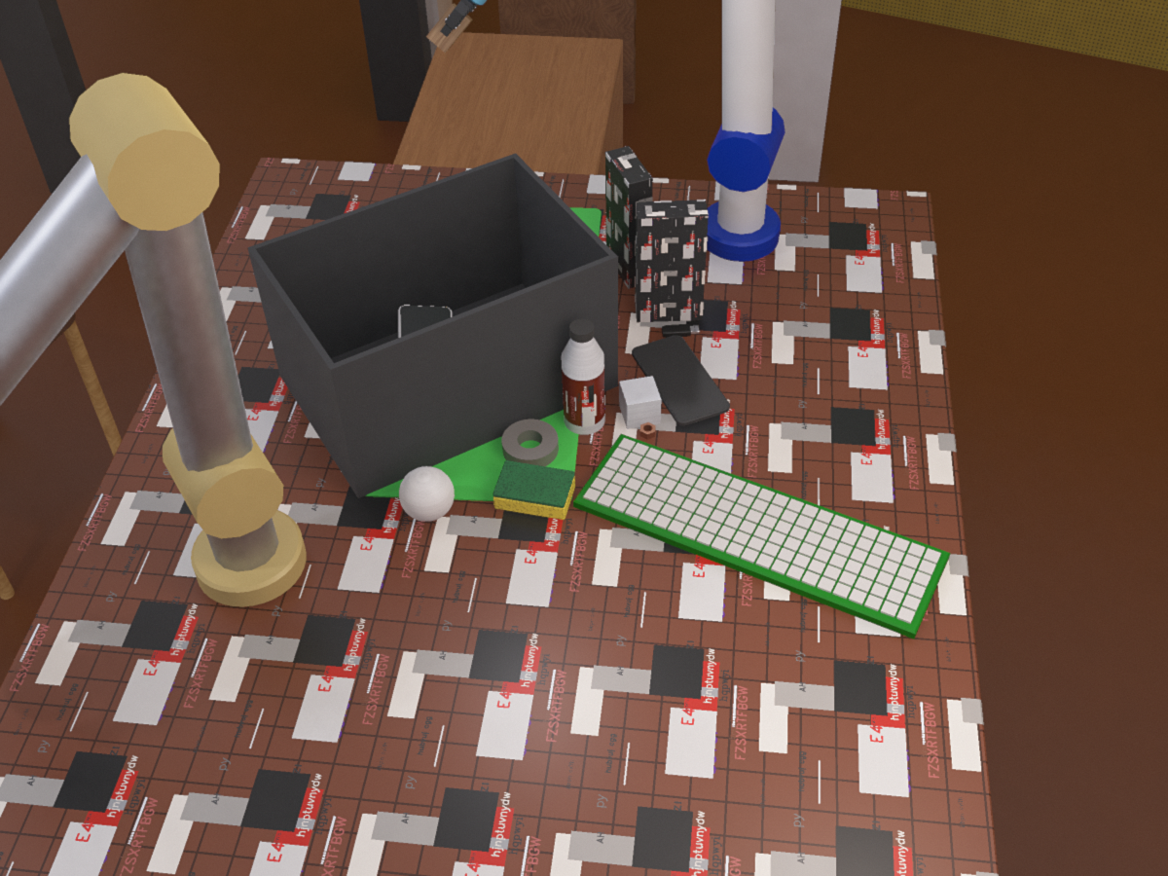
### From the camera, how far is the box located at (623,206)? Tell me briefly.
Close to 1.85 metres.

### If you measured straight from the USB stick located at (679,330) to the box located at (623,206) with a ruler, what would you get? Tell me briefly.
About 0.19 metres.

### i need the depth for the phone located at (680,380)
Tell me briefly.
1.79 metres from the camera.

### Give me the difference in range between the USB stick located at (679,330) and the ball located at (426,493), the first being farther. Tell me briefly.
I'd say 0.27 metres.

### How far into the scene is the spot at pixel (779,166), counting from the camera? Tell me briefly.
The depth is 3.62 metres.

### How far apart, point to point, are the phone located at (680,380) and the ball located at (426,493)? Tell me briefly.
~0.40 metres

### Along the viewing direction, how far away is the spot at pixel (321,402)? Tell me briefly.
It's roughly 1.63 metres from the lens.

